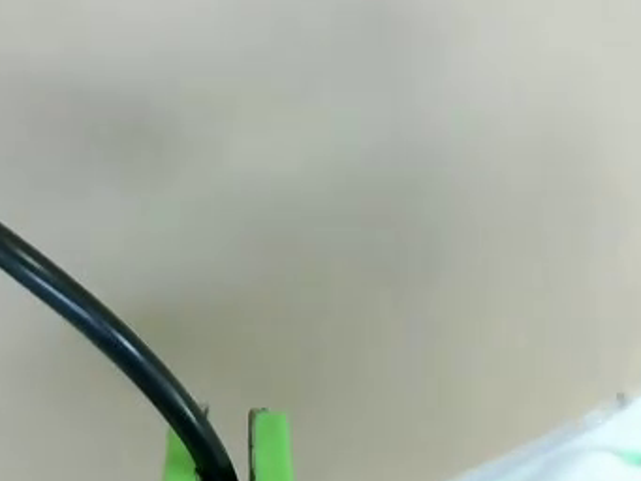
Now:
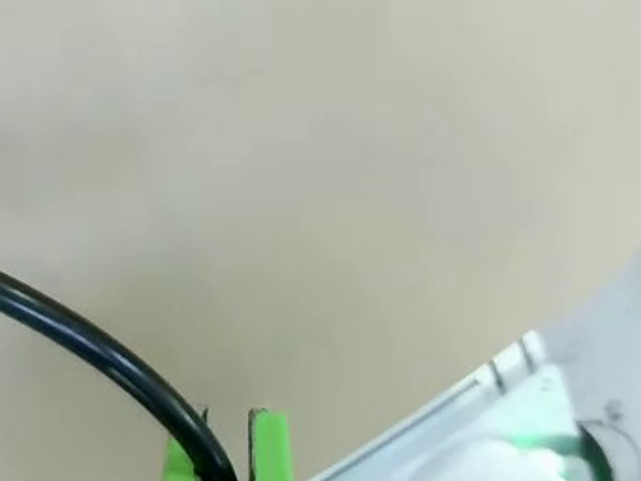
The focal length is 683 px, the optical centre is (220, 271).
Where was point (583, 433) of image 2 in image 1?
out of view
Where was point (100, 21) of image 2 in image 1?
out of view
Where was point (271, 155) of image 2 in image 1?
[509, 114]
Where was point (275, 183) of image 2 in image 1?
[508, 144]
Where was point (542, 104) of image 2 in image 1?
out of view
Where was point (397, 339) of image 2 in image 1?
[586, 326]
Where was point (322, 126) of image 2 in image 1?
[558, 96]
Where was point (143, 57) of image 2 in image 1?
out of view
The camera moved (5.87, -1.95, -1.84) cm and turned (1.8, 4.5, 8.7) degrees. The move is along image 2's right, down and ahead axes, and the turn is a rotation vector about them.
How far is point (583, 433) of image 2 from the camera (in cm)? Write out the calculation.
Match in image 1: out of view, so can't triangulate
Estimated depth ≈ 47.7 cm
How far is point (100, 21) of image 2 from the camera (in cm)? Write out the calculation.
Match in image 1: out of view, so can't triangulate
Estimated depth ≈ 23.4 cm
